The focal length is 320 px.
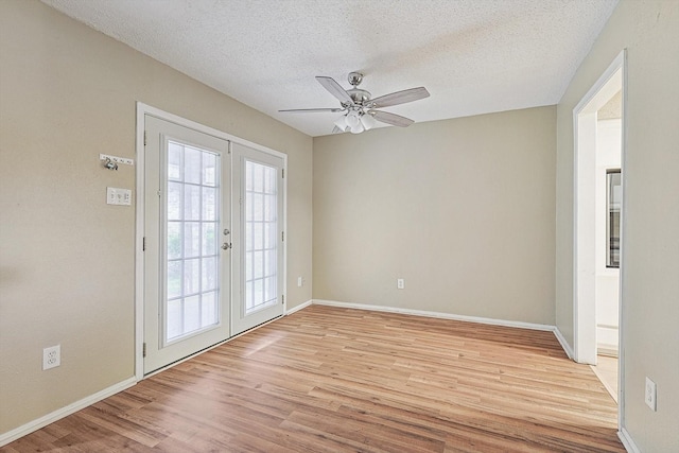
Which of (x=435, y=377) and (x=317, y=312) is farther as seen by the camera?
(x=317, y=312)

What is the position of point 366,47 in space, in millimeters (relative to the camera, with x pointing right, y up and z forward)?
(207, 1373, 2420)

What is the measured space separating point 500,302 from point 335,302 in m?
2.24

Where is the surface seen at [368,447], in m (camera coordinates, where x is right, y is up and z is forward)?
(0.16, -1.22, 1.74)

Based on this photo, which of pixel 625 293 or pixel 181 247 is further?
pixel 181 247

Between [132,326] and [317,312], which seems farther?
[317,312]

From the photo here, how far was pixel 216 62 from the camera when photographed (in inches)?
104

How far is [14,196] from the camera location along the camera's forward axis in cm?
182

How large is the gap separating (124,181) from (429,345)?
10.1 feet

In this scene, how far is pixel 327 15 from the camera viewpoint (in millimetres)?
2049

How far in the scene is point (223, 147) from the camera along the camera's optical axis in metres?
3.26

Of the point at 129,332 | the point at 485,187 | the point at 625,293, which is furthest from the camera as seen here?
the point at 485,187

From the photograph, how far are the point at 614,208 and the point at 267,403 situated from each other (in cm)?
396

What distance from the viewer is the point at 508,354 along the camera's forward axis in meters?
2.96

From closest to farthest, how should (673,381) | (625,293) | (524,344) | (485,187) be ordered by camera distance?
1. (673,381)
2. (625,293)
3. (524,344)
4. (485,187)

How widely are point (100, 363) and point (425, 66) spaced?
11.2ft

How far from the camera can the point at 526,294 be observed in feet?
12.3

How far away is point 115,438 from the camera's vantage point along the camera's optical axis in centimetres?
182

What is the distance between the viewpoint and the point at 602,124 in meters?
3.39

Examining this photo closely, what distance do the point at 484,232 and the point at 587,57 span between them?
202 cm

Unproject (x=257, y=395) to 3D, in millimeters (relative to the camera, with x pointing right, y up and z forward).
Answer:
(-594, -1218, 2283)

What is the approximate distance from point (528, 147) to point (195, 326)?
162 inches

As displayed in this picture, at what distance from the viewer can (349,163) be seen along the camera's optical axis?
4691 mm
